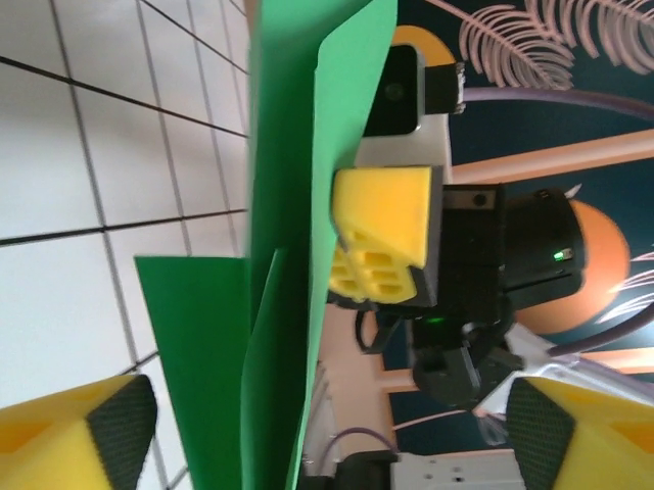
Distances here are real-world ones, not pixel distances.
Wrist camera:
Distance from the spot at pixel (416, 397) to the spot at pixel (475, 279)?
approx. 64.1 cm

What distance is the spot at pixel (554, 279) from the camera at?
approx. 23.8 cm

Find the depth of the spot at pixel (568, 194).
approx. 63.8 cm

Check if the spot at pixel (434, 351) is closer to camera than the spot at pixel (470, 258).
nope

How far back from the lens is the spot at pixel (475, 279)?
approx. 17.6 cm

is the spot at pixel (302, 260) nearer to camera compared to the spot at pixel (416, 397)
yep

